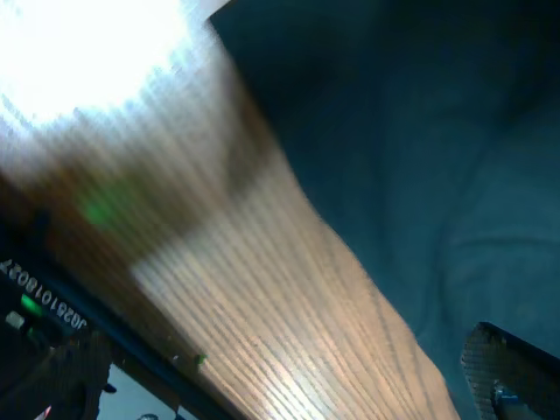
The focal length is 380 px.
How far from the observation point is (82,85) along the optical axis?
0.139 m

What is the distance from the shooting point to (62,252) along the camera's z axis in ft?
0.584

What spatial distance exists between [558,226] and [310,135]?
13.7 centimetres

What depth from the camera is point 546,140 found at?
16.0cm

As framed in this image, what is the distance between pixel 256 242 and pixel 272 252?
0.033ft

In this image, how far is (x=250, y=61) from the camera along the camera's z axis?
0.450ft

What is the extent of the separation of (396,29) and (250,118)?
0.062 meters

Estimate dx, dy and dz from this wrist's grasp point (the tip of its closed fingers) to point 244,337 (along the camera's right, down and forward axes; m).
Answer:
(-0.021, 0.039, 0.121)

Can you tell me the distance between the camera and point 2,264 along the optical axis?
0.489 feet

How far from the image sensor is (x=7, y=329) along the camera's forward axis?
0.148 meters

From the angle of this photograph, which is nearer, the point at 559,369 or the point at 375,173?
the point at 559,369

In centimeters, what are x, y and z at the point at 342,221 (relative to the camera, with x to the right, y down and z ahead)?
(2.9, 0.5, 17.3)

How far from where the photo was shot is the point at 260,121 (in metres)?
0.150

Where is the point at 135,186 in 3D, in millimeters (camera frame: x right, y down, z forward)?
(-61, -10, 162)

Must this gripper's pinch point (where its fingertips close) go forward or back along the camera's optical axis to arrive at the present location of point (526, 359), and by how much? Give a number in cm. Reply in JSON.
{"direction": "back", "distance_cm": 2.4}

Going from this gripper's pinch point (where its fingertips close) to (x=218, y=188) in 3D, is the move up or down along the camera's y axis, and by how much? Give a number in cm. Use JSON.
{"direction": "up", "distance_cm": 4.3}

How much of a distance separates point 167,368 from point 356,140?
0.547 ft

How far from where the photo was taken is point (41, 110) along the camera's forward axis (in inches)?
5.64

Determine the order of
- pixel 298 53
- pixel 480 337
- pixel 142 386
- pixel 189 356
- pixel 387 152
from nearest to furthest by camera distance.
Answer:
pixel 480 337, pixel 298 53, pixel 387 152, pixel 142 386, pixel 189 356

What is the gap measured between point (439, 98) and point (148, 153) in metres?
0.118

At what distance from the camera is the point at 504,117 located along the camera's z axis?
154mm

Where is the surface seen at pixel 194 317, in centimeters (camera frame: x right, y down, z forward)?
(-4.6, 5.8, 20.5)

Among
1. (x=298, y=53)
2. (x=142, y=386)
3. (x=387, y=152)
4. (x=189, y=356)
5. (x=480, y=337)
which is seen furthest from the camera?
(x=189, y=356)

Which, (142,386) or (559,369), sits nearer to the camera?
(559,369)

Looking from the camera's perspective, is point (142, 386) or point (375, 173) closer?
point (375, 173)

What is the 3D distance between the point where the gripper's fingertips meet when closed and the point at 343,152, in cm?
8.8

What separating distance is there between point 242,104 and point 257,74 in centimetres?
1.3
